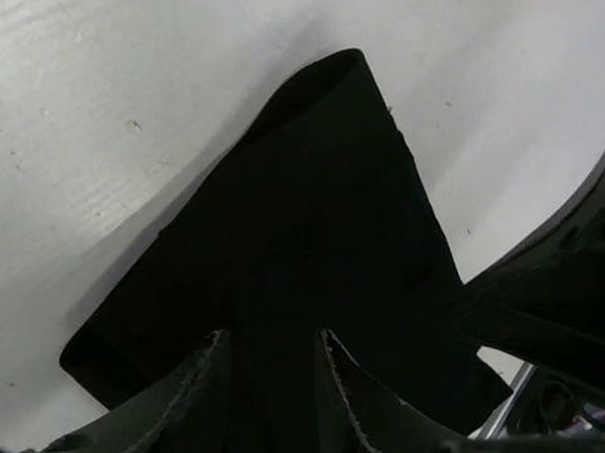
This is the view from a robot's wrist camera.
<question>What is the direct line distance between pixel x=246, y=243 and pixel x=33, y=394? In mm, please. Just the number.</question>
<answer>91</answer>
<question>What's the range from the camera to pixel x=436, y=303? In mm, please. Just the number.</question>
<answer>277</answer>
<question>Taking depth into account, what's the distance between pixel x=436, y=303 and pixel x=35, y=406? In mm, please. Just the number.</question>
<answer>205</answer>
<question>In the actual world, pixel x=86, y=362 is how far from pixel x=358, y=389? In mm, please. Just the number.</question>
<answer>111</answer>
<question>Guess how far pixel x=33, y=394 is from the lens. In mm, please. Just the number.</question>
<answer>156</answer>
<question>What's the range from the camera to pixel x=86, y=362? In mm, please. Just the number.</question>
<answer>164</answer>
<question>which is nearer, pixel x=35, y=406 or pixel x=246, y=243</question>
<answer>pixel x=35, y=406</answer>
<question>Depth-wise, pixel x=88, y=260 or pixel x=358, y=389: which comes first?</question>
<answer>pixel x=358, y=389</answer>
